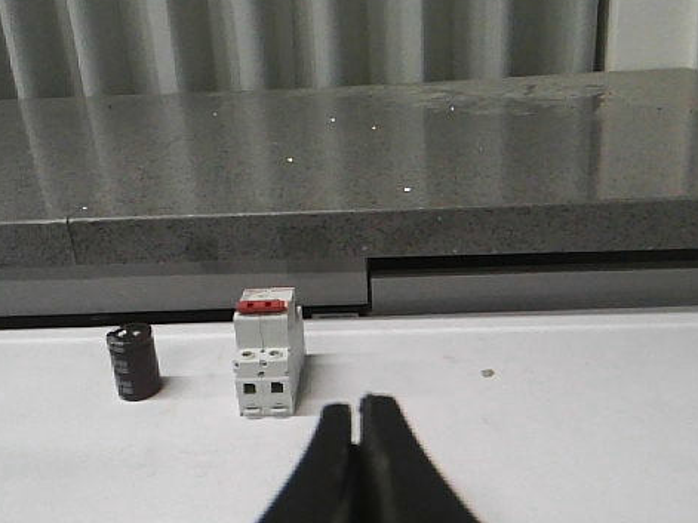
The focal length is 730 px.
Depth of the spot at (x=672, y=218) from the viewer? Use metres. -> 0.529 m, roughly.
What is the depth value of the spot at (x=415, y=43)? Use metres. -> It's 1.075 m away.
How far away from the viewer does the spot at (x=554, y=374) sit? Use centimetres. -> Depth: 49.5 cm.
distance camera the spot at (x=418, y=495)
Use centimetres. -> It's roughly 8.4 cm from the lens.
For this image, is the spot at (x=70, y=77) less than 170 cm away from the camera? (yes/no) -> Yes
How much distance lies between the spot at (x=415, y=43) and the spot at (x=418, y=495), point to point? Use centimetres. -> ~105.5 cm
